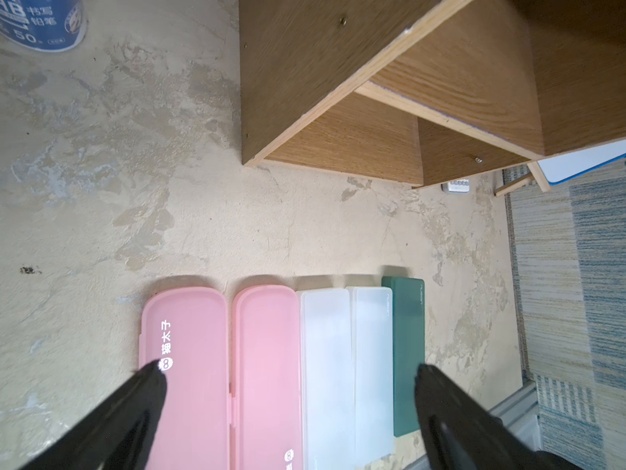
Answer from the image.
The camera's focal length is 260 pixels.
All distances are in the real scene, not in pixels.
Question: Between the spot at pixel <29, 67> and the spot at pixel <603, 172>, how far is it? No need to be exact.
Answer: Approx. 92 centimetres

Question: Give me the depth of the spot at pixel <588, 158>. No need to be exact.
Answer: Approx. 56 centimetres

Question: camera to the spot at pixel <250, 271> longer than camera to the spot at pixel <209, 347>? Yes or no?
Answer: Yes

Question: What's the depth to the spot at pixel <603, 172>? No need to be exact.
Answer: Approx. 59 centimetres

